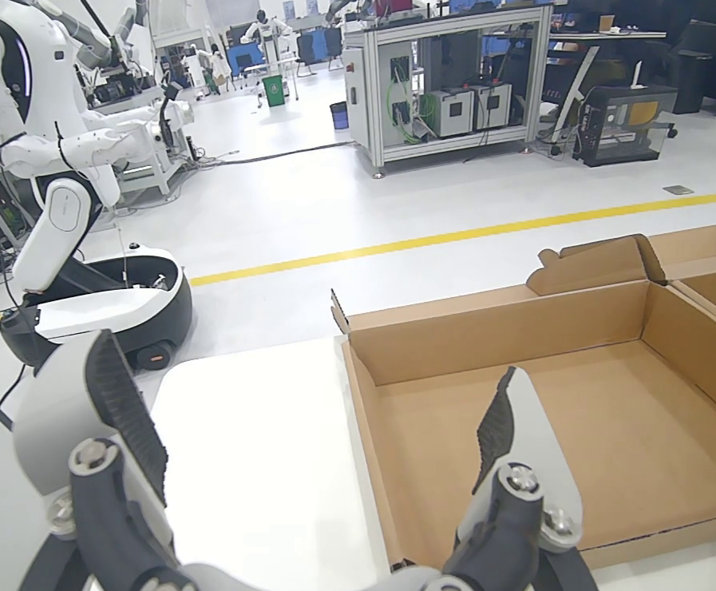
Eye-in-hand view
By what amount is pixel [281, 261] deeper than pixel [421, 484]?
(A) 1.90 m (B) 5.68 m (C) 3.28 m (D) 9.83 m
A
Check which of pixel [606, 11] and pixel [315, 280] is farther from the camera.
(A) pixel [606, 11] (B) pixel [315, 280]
A
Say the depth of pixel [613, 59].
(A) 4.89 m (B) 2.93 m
B
